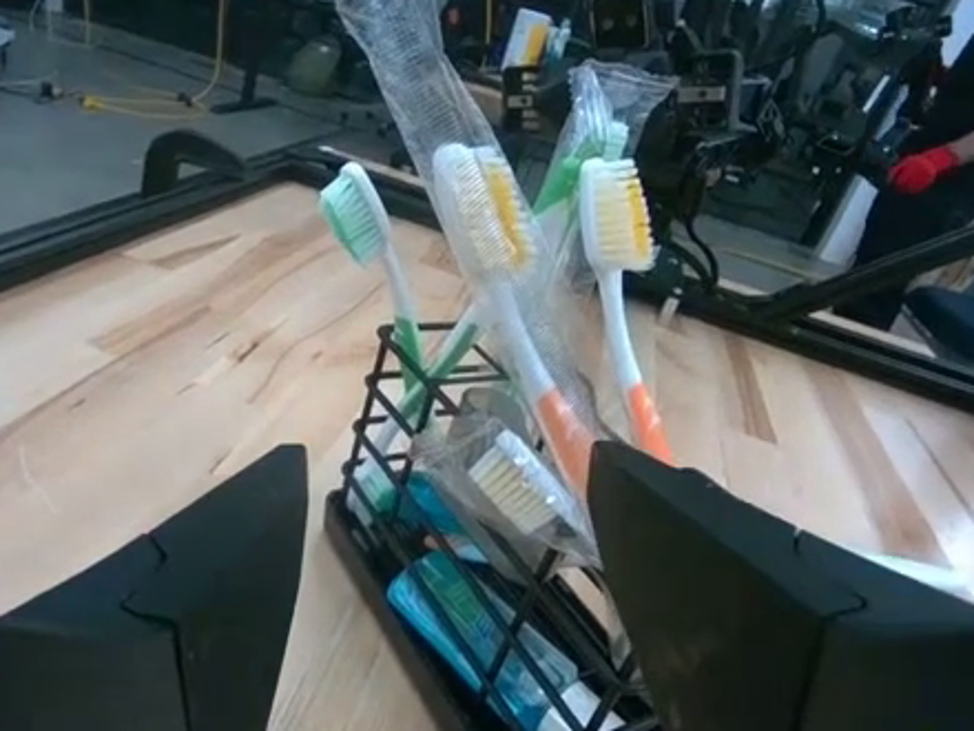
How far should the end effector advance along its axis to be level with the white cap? Approximately 8.1 centimeters
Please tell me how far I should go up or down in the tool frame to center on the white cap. 13.2 centimeters down
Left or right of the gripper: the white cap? Right
